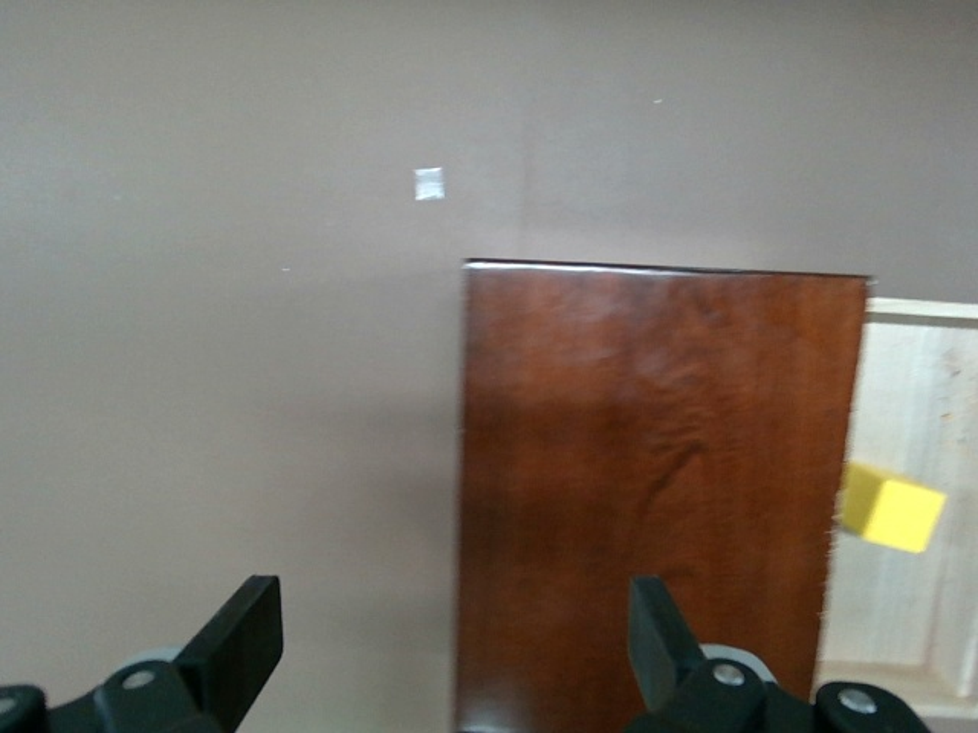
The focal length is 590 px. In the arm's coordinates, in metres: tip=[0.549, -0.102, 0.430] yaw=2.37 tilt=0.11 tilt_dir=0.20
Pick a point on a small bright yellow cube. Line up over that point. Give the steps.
Small bright yellow cube: pixel (894, 512)
Where the gripper would land: (500, 405)
Error right in the picture ~ 0.289 m
Error up in the picture ~ -0.095 m
Picture right, in the arm's axes = (cos(yaw), sin(yaw)) = (cos(2.37), sin(2.37)) = (-0.717, 0.697)
Picture up, in the arm's axes = (-sin(yaw), cos(yaw)) = (-0.697, -0.717)
Move = error right * picture right + error up * picture up = 0.289 * (-0.717, 0.697) + (-0.095) * (-0.697, -0.717) = (-0.141, 0.270) m
New position = tip + move = (0.549, -0.102) + (-0.141, 0.270) = (0.408, 0.168) m
Distance to move = sqrt((-0.141)**2 + 0.270**2) = 0.305 m
Lined up before the move (within 0.02 m)? 0.305 >= 0.02, so no
